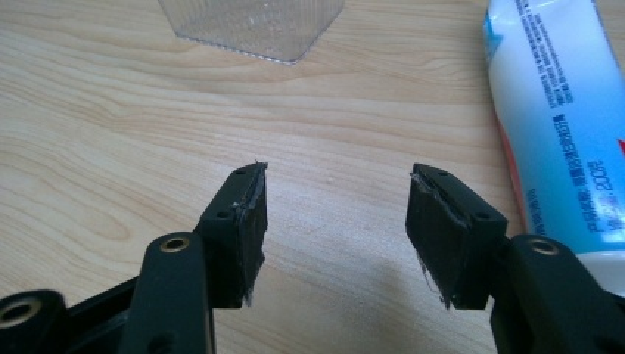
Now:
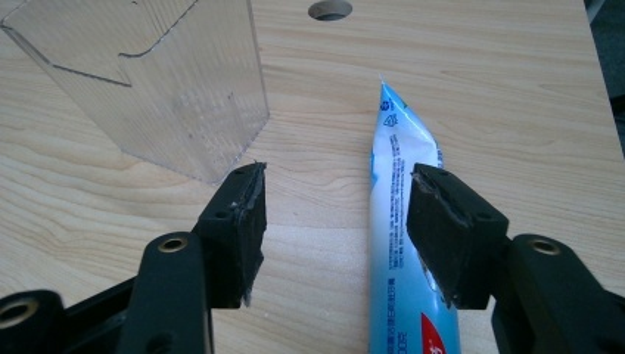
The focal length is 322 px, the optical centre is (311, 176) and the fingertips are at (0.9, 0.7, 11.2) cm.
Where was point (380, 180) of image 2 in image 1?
[508, 38]
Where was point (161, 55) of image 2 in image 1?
out of view
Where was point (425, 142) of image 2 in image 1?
out of view
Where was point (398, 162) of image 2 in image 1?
[530, 19]
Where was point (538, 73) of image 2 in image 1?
out of view
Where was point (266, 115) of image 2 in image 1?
[340, 5]
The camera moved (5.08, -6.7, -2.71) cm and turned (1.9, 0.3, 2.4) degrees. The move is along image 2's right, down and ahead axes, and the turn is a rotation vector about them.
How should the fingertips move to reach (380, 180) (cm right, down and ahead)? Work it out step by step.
Match in image 1: (508, 38)
Lens distortion: small
With the camera's turn undone = (508, 38) rotated by (-1.9, -0.3, -2.4) degrees = (497, 43)
Parallax in y = 43 - 180 = -137 px
Pixels from centre = 43 - 176 = -133 px
Depth = (focal length * move down - pixels from centre * move ahead) / parallax = (322 * (-6.7) - (-133) * (-2.71)) / (-137) = (-2157.4 - 360.43) / (-137) = -2517.83 / (-137) = 18.4 cm
Right of the camera = (x - centre x) * depth / focal length = (380 - 311) * 18.4 / 322 = 3.9 cm
Down from the camera = (y - centre y) * depth / focal length = (180 - 176) * 18.4 / 322 = 0.2 cm
From the fingertips = (right, down, depth) - fingertips = (3.9, 0.2, 18.4) - (0.9, 0.7, 11.2) = (3.0, -0.5, 7.2) cm
Between the fingers? no
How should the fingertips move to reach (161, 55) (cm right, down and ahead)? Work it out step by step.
Match in image 1: out of view, so can't triangulate
Estimated depth: about 14.3 cm
Right of the camera = (x - centre x) * depth / focal length = (161 - 311) * 14.3 / 322 = -6.7 cm
Down from the camera = (y - centre y) * depth / focal length = (55 - 176) * 14.3 / 322 = -5.4 cm
From the fingertips = (right, down, depth) - fingertips = (-6.7, -5.4, 14.3) - (0.9, 0.7, 11.2) = (-7.6, -6.1, 3.1) cm
Between the fingers? no
